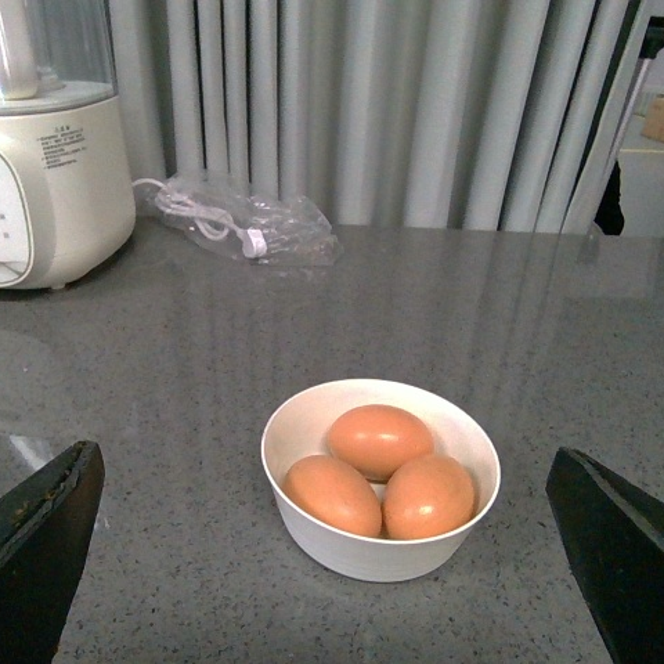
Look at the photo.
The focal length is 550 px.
Is it an upward or downward move in the gripper's image to point at the egg at 321,483?
=> Down.
Project the fingertip-to-white bowl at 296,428 vector onto the approach axis: how long is it, in centimetres? Round it. Don't use digits.
=> Seventeen centimetres.
gripper pushed 24 centimetres where it points... still short of the egg at 321,483? Reply YES or NO.
=> NO.
Right or left: which way to slide the gripper toward the egg at 321,483?
=> Right.
